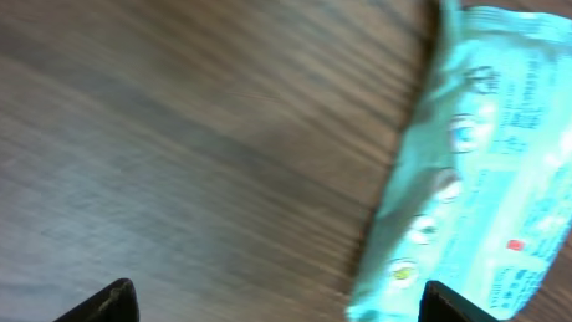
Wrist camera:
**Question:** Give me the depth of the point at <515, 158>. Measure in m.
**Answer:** Roughly 0.140 m

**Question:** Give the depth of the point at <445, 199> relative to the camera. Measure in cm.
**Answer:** Roughly 14.6 cm

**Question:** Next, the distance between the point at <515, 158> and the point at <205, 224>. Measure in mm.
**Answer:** Roughly 116 mm

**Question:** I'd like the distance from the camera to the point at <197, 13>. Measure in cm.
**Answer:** Roughly 13.1 cm

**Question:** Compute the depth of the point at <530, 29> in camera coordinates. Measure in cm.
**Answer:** Roughly 14.1 cm

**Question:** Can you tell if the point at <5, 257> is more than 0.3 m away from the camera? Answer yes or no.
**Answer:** No

